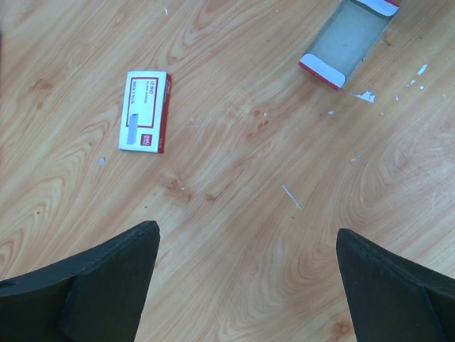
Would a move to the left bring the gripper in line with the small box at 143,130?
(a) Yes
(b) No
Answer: (a)
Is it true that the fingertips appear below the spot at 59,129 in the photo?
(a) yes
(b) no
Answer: (a)
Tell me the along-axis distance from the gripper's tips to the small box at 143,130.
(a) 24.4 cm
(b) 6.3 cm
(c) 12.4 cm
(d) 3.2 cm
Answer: (c)
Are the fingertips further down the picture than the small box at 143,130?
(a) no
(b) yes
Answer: (b)
